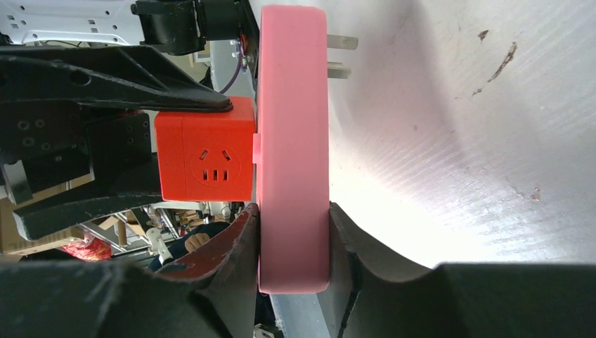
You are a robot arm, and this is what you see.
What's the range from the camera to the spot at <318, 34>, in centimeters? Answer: 13.2cm
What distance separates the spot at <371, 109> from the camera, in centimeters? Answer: 21.7cm
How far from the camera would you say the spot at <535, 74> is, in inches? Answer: 4.5in
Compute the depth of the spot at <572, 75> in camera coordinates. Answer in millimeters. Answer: 104mm
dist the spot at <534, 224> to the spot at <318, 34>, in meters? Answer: 0.122m
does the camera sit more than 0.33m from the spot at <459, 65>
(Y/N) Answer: N
